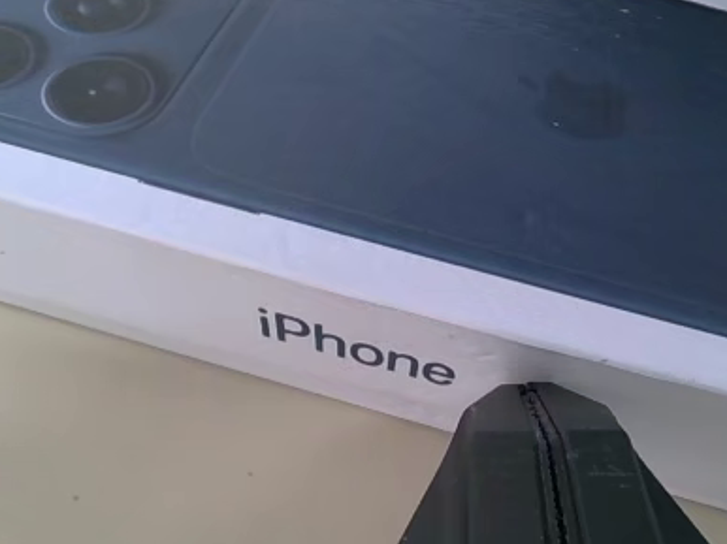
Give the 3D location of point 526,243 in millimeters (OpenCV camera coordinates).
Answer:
(21, -4, 96)

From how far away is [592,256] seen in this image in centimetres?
9.5

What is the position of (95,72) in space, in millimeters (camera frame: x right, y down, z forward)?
(-37, -28, 113)

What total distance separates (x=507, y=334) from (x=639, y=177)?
0.113 feet

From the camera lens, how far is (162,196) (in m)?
0.099

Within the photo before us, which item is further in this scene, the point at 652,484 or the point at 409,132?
the point at 409,132

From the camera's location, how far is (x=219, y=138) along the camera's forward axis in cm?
10.5

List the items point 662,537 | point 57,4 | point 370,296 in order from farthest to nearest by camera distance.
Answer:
point 57,4 → point 370,296 → point 662,537

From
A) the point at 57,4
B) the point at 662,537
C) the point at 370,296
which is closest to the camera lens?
the point at 662,537

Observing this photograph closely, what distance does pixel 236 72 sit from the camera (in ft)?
0.370

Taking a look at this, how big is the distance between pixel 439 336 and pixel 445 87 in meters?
0.042

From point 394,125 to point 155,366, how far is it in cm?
5.8

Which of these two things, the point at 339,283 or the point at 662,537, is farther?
the point at 339,283

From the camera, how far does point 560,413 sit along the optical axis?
77 mm

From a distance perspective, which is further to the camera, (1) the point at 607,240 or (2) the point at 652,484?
(1) the point at 607,240

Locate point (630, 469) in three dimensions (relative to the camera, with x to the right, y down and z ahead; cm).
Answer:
(2.5, 1.9, 6.7)

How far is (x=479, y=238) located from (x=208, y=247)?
3.4 centimetres

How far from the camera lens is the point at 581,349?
8.6 cm

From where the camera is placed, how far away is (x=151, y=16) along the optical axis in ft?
0.395

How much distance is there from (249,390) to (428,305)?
0.161 feet

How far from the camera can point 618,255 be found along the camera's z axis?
95 millimetres

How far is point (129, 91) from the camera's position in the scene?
110mm
